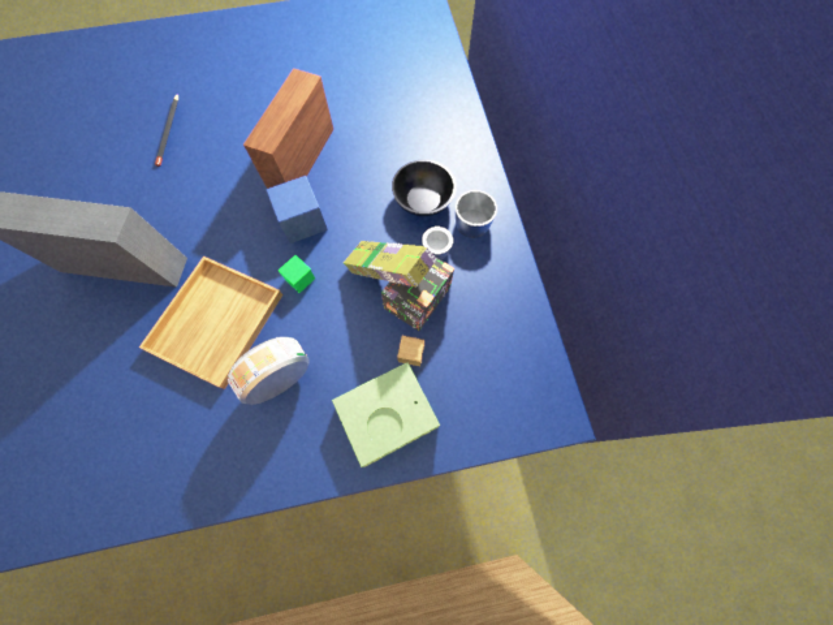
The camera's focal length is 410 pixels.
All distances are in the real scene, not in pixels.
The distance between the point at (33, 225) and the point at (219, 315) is 20.7 cm.
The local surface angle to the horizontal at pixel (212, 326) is 0 deg.
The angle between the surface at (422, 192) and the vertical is 89 deg.
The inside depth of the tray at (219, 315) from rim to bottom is 1.3 cm.
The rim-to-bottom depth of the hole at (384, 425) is 0.5 cm.
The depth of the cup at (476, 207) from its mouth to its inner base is 3.8 cm.
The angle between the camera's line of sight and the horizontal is 70 deg.
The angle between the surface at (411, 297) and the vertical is 90 deg.
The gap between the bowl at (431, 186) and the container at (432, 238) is 2.0 cm.
